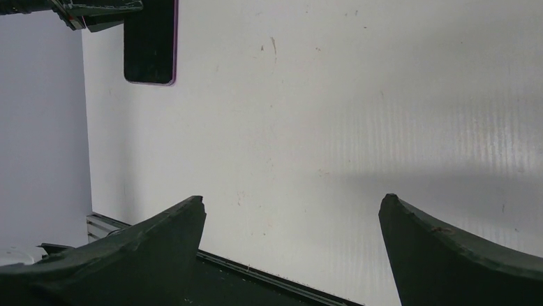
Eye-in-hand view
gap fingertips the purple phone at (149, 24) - 427 millimetres
